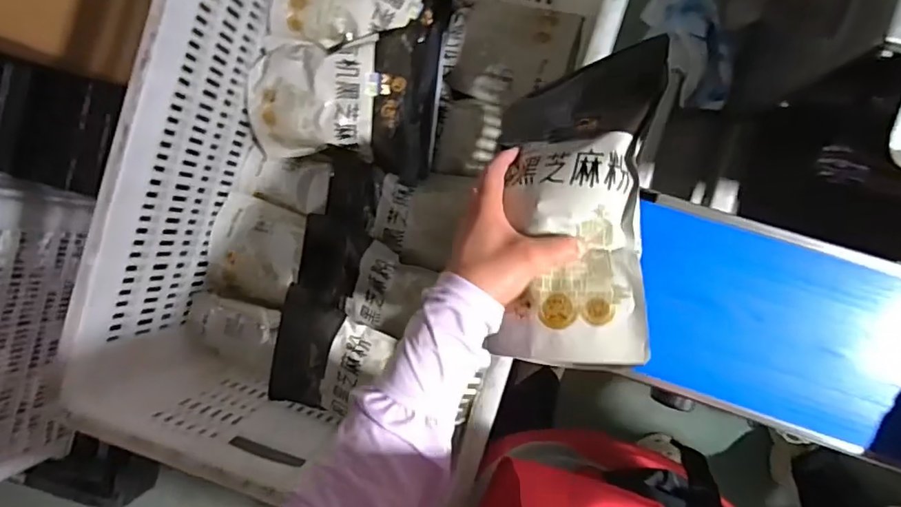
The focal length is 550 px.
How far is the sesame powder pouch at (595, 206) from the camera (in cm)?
40.9
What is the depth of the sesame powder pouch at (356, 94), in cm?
68.0
